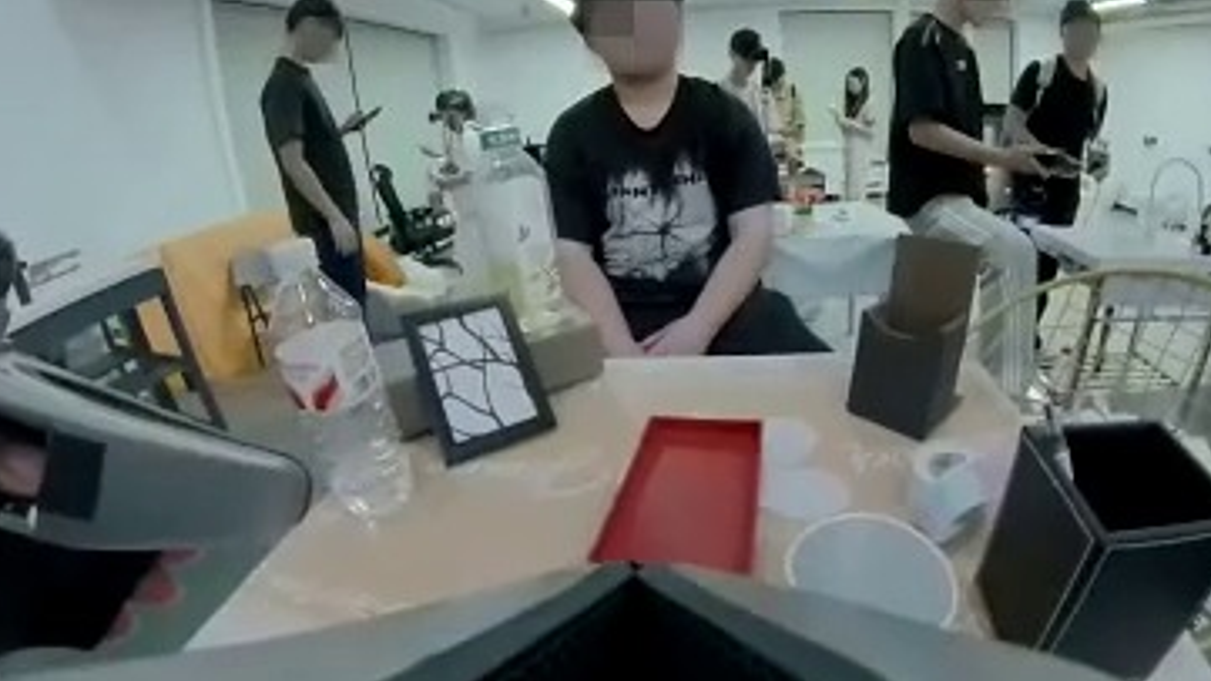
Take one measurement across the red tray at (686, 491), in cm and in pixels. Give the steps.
Physical size ≈ 10.9 cm
Edge pixels: (617, 487), (761, 499)
Size in pixels = √((761 - 617)² + (499 - 487)²) = 144 px
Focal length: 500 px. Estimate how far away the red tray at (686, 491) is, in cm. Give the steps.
Distance = focal length × physical size / size in pixels = 500 × 10.9 / 144 = 37.8 cm
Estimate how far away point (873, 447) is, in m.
0.40
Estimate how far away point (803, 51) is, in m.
4.86
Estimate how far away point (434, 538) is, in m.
0.34
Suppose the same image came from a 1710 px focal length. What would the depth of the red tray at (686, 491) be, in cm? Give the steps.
Distance = focal length × physical size / size in pixels = 1710 × 10.9 / 144 = 129.4 cm
